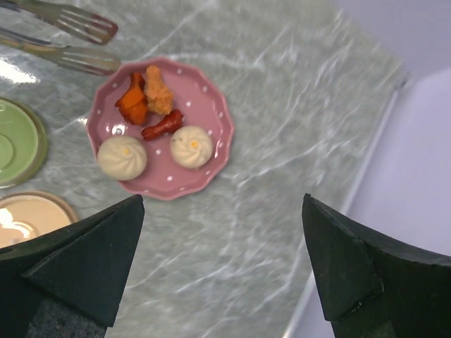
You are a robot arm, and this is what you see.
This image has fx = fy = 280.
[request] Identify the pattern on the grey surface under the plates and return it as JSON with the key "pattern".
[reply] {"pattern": "marbled with pale veins"}
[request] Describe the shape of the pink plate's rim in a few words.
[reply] Round with scalloped edges
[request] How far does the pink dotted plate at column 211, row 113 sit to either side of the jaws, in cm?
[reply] left: 2.5 cm
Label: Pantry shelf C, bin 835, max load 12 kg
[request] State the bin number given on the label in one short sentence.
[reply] The bin number is 835.
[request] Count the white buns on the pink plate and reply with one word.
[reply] Two
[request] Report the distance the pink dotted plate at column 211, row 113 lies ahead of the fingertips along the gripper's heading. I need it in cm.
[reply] 24.8 cm
